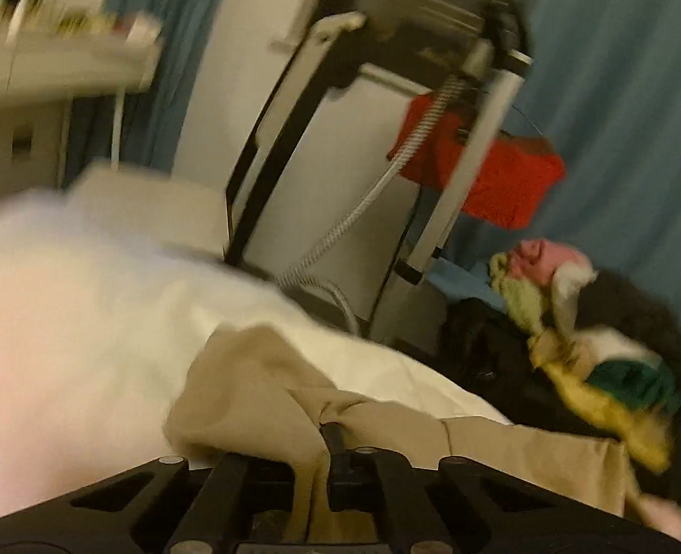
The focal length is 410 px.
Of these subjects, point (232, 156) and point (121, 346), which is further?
point (232, 156)

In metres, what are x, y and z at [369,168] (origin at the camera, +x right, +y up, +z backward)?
(0.091, 0.336, -1.242)

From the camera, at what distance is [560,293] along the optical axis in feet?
2.83

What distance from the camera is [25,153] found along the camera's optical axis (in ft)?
3.63

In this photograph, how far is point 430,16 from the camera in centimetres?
113.6

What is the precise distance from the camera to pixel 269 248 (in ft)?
4.63

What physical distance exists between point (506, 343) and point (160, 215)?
0.81 m

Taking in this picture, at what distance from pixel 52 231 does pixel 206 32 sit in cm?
128.9

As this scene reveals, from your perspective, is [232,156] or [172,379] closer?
[172,379]

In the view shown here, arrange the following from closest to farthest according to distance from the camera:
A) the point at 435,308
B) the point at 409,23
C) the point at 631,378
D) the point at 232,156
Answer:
the point at 631,378, the point at 435,308, the point at 409,23, the point at 232,156

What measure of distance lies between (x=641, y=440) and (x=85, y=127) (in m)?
1.93

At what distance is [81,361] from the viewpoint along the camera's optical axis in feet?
0.52

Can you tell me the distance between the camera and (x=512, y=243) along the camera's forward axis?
3.640 ft

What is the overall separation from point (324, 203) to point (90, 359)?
1188 millimetres

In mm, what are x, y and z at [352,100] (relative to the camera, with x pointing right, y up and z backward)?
(41, 546, -1185)

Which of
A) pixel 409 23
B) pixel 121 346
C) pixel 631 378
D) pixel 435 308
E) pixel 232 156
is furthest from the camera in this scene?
pixel 232 156

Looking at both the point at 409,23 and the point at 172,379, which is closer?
the point at 172,379

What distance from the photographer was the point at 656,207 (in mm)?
984

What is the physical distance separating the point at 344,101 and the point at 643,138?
93.5 cm

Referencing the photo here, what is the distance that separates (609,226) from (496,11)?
2.810 ft

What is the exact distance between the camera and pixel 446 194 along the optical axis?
675mm

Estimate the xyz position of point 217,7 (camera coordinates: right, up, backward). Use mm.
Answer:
(-401, 952, -1156)

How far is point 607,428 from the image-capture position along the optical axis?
681 mm
